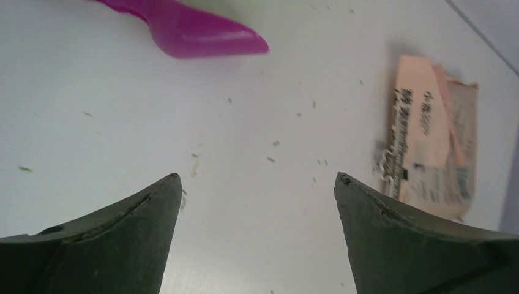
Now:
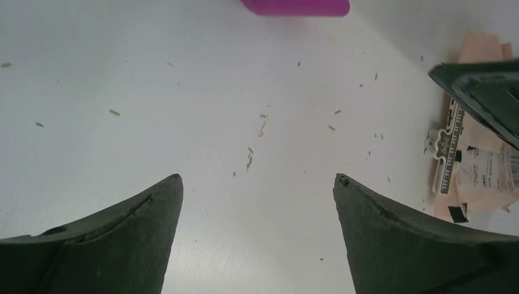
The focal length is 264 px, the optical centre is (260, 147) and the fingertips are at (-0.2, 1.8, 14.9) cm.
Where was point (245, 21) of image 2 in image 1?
[166, 65]
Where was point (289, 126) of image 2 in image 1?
[224, 163]
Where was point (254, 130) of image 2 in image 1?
[187, 170]
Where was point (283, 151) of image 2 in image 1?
[220, 188]
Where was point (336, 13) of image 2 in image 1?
[257, 51]
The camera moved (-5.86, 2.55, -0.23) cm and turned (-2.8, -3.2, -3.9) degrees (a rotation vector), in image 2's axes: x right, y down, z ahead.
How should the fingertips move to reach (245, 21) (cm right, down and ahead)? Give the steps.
Same point in image 1: (166, 65)
Lens distortion: small
Without the rotation = (166, 65) rotated by (2.8, 3.2, 3.9) degrees = (187, 46)
Parallax in x = 187 - 245 = -58 px
Pixels from centre = 187 - 260 = -73 px
Depth = (focal length · move right - pixels from centre · move ahead) / parallax = (264 · (-5.86) - (-73) · (-0.23)) / (-58) = (-1547.04 - 16.79) / (-58) = -1563.83 / (-58) = 27.0 cm
Right of the camera ≈ -1.6 cm
Down from the camera ≈ -13.1 cm
Offset = (right, down, depth) - fingertips = (-1.6, -13.1, 27.0) - (-0.2, 1.8, 14.9) = (-1.4, -14.9, 12.1) cm
Between the fingers? no
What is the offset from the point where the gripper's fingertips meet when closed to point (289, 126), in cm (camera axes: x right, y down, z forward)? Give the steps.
Same point in image 1: (224, 163)
Lens distortion: small
Without the rotation = (224, 163) rotated by (2.8, 3.2, 3.9) degrees = (238, 148)
Parallax in x = 238 - 289 = -51 px
Pixels from centre = 238 - 260 = -22 px
Depth = (focal length · move right - pixels from centre · move ahead) / parallax = (264 · (-5.86) - (-22) · (-0.23)) / (-51) = (-1547.04 - 5.06) / (-51) = -1552.1 / (-51) = 30.4 cm
Right of the camera = (x - centre x) · depth / focal length = (289 - 260) · 30.4 / 264 = 3.3 cm
Down from the camera = (y - centre y) · depth / focal length = (126 - 147) · 30.4 / 264 = -2.4 cm
Offset = (right, down, depth) - fingertips = (3.3, -2.4, 30.4) - (-0.2, 1.8, 14.9) = (3.5, -4.2, 15.5) cm
Between the fingers? no
